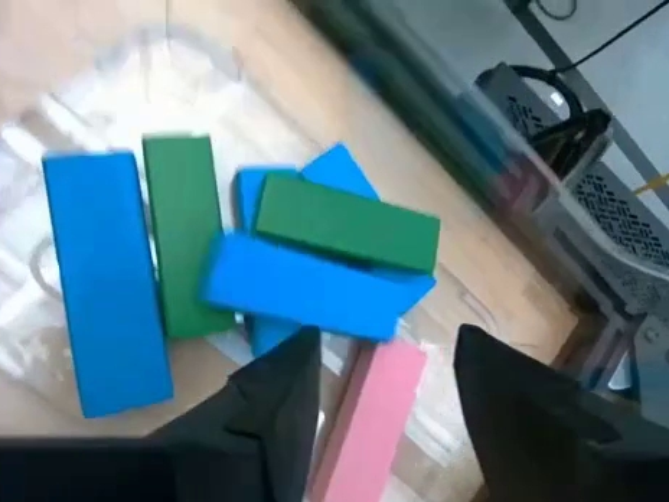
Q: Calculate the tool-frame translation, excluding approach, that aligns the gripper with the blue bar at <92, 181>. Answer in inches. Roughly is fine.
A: 4 inches to the left, 1 inch up.
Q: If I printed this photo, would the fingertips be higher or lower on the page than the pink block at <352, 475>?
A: The fingertips are higher in the photo.
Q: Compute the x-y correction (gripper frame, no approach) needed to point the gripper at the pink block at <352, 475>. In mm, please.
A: 10 millimetres to the left, 91 millimetres down.
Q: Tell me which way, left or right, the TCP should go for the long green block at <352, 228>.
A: Left.
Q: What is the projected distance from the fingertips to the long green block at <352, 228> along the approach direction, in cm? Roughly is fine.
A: 8 centimetres.
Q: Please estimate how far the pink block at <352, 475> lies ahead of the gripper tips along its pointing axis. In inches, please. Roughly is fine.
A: 2 inches.
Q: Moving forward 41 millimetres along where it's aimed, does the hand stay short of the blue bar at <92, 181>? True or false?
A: True.
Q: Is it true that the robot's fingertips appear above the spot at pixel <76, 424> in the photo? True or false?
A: True.
